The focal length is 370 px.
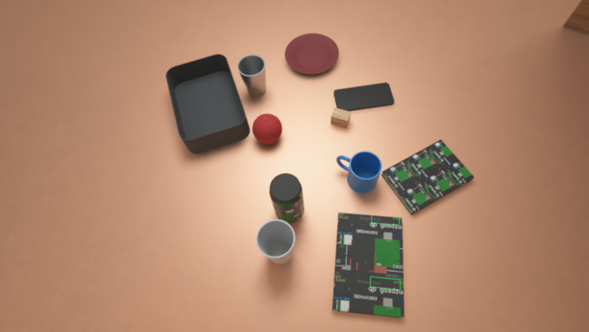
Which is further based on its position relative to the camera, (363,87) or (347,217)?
(363,87)

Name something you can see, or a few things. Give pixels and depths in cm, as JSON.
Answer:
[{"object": "cup", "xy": [276, 240], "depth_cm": 85.3}, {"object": "phone", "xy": [363, 97], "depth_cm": 102.0}, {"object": "book", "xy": [369, 265], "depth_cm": 80.4}]

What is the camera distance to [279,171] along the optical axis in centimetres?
94.0

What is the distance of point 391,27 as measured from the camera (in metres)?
1.15

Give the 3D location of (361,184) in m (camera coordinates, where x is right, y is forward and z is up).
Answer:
(0.155, 0.853, -0.042)

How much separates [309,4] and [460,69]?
1.693ft

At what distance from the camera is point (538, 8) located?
1144 millimetres

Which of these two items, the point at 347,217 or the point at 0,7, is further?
the point at 0,7

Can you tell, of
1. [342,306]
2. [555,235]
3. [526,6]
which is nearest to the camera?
[342,306]

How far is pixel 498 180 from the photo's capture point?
893mm

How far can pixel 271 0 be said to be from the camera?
123.4cm

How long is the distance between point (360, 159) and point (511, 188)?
365 mm

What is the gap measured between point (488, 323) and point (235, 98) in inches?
32.14

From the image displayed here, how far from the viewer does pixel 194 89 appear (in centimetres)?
107.5

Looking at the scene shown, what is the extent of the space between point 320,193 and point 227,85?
0.43 meters

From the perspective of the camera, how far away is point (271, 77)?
42.64 inches

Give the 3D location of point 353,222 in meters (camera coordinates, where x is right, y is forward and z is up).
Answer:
(0.136, 0.851, -0.129)

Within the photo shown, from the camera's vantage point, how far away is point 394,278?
2.585ft
